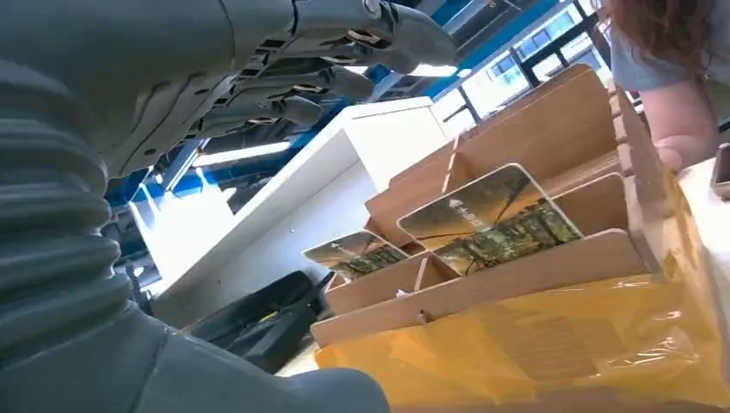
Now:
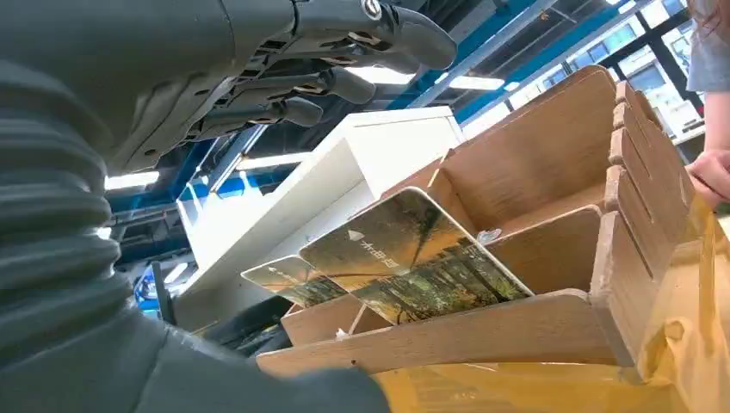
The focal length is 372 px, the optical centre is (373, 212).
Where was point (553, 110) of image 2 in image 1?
[554, 101]
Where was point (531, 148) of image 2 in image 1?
[535, 133]
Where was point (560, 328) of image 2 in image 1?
[607, 255]
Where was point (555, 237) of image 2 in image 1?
[587, 198]
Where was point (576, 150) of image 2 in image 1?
[572, 133]
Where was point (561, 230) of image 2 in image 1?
[592, 192]
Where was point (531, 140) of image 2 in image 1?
[535, 126]
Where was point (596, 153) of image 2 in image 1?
[589, 135]
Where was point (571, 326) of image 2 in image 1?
[615, 253]
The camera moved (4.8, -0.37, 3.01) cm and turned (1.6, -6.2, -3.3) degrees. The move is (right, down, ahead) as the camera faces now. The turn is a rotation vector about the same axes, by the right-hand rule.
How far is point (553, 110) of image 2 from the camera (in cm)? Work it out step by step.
Match in image 1: (554, 101)
Lens distortion: small
With the camera's turn undone = (554, 101) rotated by (-1.6, 6.2, 3.3) degrees = (611, 118)
Disparity in x = 611 - 553 = 58 px
Pixels from centre = 611 - 373 = 238 px
Depth = (focal length × move right - pixels from centre × move ahead) / disparity = (372 × 4.8 - 238 × 3.01) / 58 = (1785.6 - 716.38) / 58 = 1069.22 / 58 = 18.4 cm
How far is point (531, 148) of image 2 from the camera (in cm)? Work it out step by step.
Match in image 1: (535, 133)
Lens distortion: small
With the camera's turn undone = (535, 133) rotated by (-1.6, 6.2, 3.3) degrees = (589, 151)
Disparity in x = 589 - 531 = 58 px
Pixels from centre = 589 - 373 = 216 px
Depth = (focal length × move right - pixels from centre × move ahead) / disparity = (372 × 4.8 - 216 × 3.01) / 58 = (1785.6 - 650.16) / 58 = 1135.44 / 58 = 19.6 cm
